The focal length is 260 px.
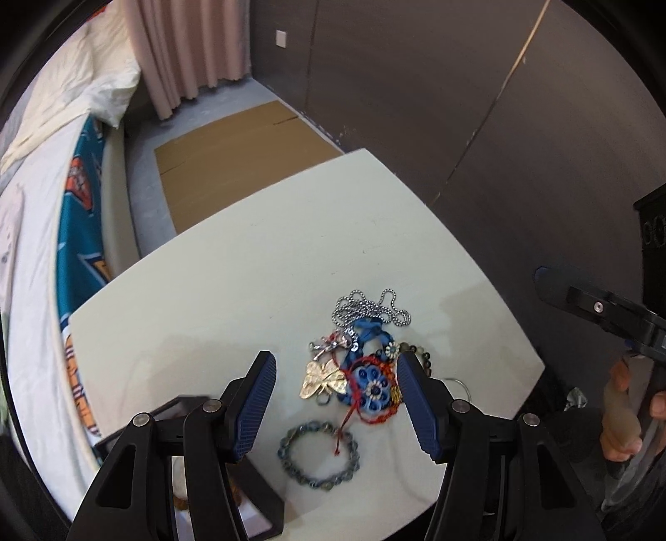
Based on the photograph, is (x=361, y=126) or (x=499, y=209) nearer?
(x=499, y=209)

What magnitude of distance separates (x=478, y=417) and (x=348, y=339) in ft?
0.498

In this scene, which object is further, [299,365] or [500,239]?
[500,239]

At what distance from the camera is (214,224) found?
0.800 feet

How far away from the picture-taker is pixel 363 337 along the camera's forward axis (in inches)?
8.53

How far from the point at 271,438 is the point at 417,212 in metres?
0.273

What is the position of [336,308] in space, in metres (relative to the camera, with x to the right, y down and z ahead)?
(0.001, 0.017, 0.227)

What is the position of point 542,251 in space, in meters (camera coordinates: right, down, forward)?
(0.491, -0.088, 0.453)

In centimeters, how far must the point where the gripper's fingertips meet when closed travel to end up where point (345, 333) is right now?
8.7

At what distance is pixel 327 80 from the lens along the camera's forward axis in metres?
0.735

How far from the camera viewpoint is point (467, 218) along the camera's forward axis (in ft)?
2.032

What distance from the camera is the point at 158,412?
0.417ft

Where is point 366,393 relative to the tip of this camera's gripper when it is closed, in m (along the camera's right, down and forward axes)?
(0.025, 0.046, 0.057)

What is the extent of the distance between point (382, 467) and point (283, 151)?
41.00 inches

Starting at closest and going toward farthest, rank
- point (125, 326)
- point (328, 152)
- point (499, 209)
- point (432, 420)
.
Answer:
point (432, 420)
point (125, 326)
point (499, 209)
point (328, 152)

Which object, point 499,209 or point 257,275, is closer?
point 257,275

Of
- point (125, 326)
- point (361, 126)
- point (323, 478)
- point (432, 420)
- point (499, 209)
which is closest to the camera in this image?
point (432, 420)

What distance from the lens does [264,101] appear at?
1053mm

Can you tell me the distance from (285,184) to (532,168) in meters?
0.508

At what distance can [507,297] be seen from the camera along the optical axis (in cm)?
61.7

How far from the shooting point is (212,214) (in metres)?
0.769

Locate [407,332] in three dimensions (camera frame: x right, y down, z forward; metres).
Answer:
(0.066, 0.040, 0.226)

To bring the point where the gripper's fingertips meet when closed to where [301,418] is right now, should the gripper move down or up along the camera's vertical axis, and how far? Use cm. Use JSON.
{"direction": "down", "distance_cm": 7.0}

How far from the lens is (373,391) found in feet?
0.620

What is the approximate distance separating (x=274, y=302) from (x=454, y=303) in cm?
17.6

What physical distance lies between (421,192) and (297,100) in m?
0.786

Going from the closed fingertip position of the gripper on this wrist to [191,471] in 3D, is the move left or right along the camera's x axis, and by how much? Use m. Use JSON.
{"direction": "left", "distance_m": 0.036}
